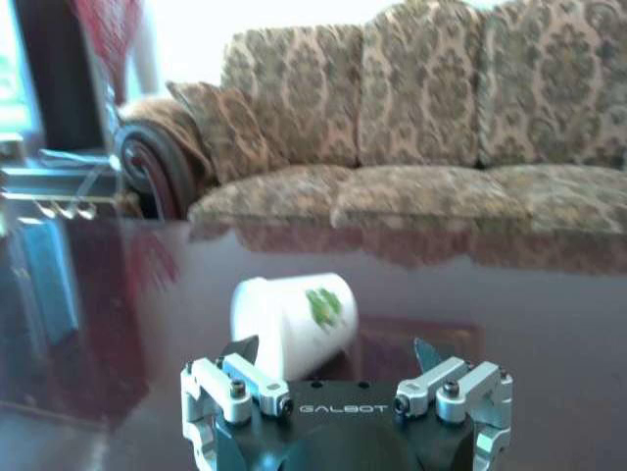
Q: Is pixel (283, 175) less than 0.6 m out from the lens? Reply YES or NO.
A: NO
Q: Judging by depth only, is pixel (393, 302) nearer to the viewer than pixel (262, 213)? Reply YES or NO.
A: YES
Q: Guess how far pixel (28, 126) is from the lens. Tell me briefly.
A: About 1.92 m.
